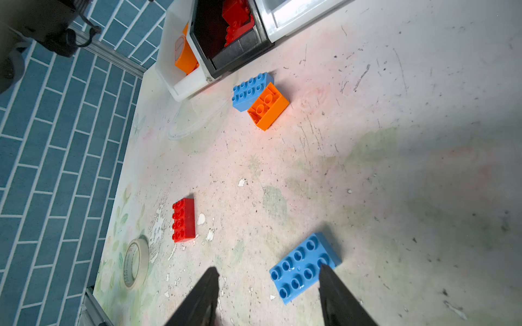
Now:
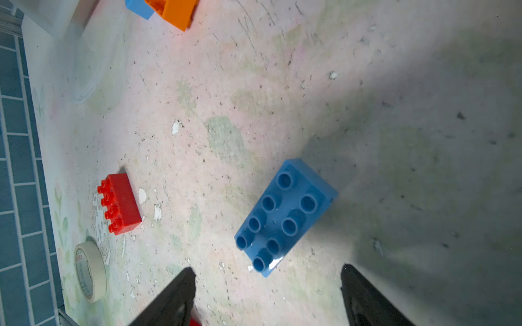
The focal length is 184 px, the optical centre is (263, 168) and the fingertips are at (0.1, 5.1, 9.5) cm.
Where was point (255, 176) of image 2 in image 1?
[290, 233]
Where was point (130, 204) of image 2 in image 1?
[191, 222]
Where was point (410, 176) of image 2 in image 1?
[385, 266]
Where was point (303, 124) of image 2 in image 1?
[327, 212]
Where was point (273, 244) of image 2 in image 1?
[295, 282]
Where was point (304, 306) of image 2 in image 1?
out of view
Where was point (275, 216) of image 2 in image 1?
[300, 265]
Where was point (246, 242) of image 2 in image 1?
[278, 276]
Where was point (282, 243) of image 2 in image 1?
[301, 283]
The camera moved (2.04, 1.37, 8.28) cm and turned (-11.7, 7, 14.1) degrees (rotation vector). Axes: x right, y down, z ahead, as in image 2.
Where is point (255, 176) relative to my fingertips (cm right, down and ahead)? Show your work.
Match in image 1: (290, 233)
Lens distortion: small, but non-square pixels can throw off triangulation
Estimated depth ≈ 13.3 cm
Right of the camera = (x − centre x) × depth ÷ focal length = (255 − 263) × 13.3 ÷ 184 = -0.6 cm
Down from the camera = (y − centre y) × depth ÷ focal length = (176 − 168) × 13.3 ÷ 184 = 0.6 cm
From the fingertips = (right, down, depth) − fingertips = (-0.6, 0.6, 13.3) − (0.1, 5.1, 9.5) = (-0.7, -4.5, 3.8) cm
Between the fingers? no
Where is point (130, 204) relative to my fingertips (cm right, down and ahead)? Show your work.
Match in image 1: (191, 222)
Lens distortion: small
Corrected for the turn = (191, 222) rotated by (11.7, -7, -14.1) degrees = (179, 203)
Parallax in x = 179 − 130 = 49 px
Pixels from centre = 179 − 263 = -84 px
Depth = (focal length × move right − pixels from centre × move ahead) ÷ parallax = (184 × 2.04 − (-84) × 8.28) ÷ 49 = (375.36 − (-695.52)) ÷ 49 = 1070.88 ÷ 49 = 21.9 cm
Right of the camera ≈ -15.9 cm
Down from the camera ≈ 3.9 cm
From the fingertips = (right, down, depth) − fingertips = (-15.9, 3.9, 21.9) − (0.1, 5.1, 9.5) = (-16.0, -1.2, 12.4) cm
Between the fingers? no
